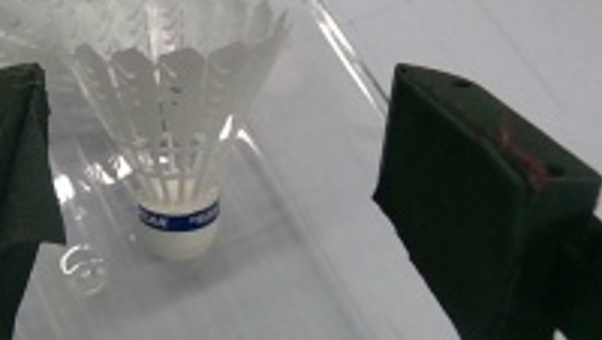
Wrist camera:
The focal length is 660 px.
What's the depth to the surface at (188, 106)? A rough figure will do. -> Estimated at 166 mm.
Identify whichever of the surface at (410, 118) and the surface at (332, 278) lies farther from the camera. -> The more distant is the surface at (332, 278).
Tell me how far into the scene the surface at (91, 269) sits, measured from the camera. A rough figure will do. -> Maybe 208 mm.
At what distance from the camera does the surface at (344, 239) appear? A rough figure will do. -> Somewhere near 238 mm.
Does the surface at (58, 176) sit beyond the 100 mm mark from the camera? -> yes
Range to the surface at (82, 142)? A rough figure will do. -> Depth: 224 mm.
Distance between the surface at (58, 176) and the surface at (82, 142) please
A rough figure will do. -> My estimate is 15 mm.
The surface at (188, 106) to the surface at (410, 118), how far? A rough figure will do. -> I'd say 73 mm.
